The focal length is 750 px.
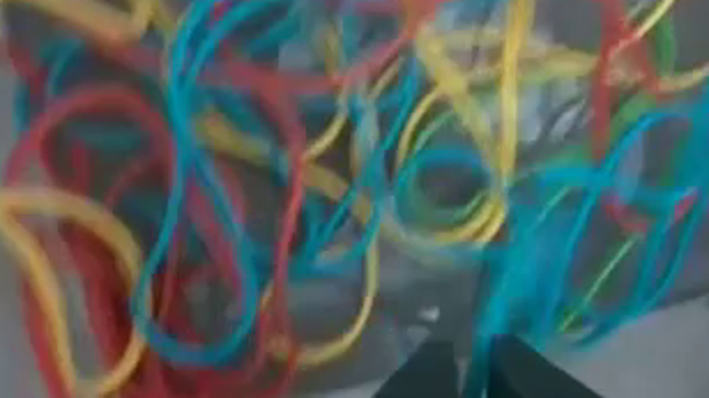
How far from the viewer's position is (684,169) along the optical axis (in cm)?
19.4

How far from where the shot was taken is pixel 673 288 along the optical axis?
204 mm

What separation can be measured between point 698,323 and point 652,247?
3.2 cm

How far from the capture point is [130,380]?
165mm

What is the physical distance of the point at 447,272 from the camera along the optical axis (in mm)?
184

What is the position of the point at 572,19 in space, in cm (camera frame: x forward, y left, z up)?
(17.6, -5.2, 4.2)

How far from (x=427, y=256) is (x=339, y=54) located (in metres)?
0.053

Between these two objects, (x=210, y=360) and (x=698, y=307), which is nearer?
(x=210, y=360)

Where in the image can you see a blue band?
[519,288]

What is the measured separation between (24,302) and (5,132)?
36 millimetres

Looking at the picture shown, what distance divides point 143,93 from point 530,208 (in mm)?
93

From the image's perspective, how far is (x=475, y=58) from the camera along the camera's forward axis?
0.169 metres

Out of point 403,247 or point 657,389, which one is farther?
point 657,389

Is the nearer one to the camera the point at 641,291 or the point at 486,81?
the point at 486,81

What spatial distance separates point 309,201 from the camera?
0.167 metres

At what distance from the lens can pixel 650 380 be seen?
210 mm

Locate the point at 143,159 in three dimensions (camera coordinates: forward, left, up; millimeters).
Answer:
(156, 43, 8)

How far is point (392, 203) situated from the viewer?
17.3 cm
